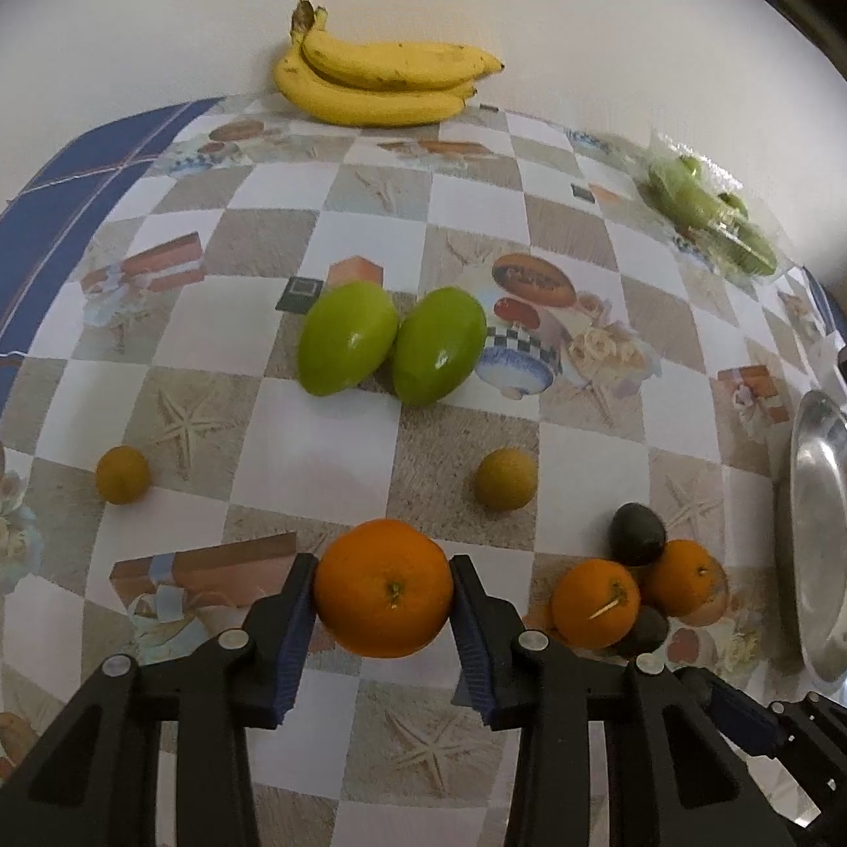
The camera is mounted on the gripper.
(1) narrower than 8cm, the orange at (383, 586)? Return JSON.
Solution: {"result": true}
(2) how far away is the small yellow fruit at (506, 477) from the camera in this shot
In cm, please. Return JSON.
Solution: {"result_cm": 15.0}
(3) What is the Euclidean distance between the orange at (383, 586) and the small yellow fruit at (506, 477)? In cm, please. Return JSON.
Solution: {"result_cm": 7.6}
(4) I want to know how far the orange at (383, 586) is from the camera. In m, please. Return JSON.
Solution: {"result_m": 0.097}
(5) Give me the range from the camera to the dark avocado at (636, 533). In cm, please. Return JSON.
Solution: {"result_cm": 14.4}
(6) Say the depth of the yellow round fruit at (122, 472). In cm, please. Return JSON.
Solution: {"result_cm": 14.5}
